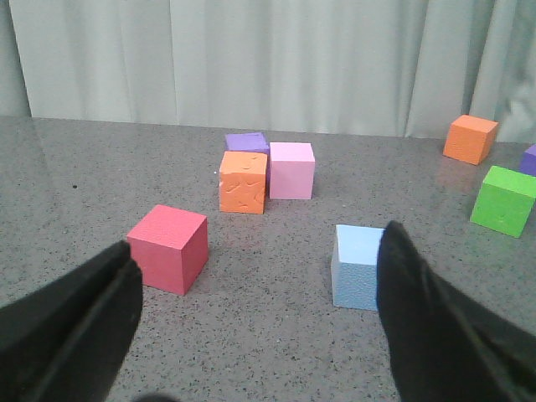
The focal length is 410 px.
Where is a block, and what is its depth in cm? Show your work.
Position in the image: (168, 240)
Endpoints: (157, 287), (176, 209)
Size in pixels = √((176 − 157)² + (287 − 209)²) = 80 px
Physical size ≈ 8.3 cm
Depth = focal length × physical size ÷ size in pixels = 410 × 8.3 ÷ 80 = 42.5 cm
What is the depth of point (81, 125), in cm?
79.1
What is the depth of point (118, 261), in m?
0.092
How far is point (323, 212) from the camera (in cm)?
56.2
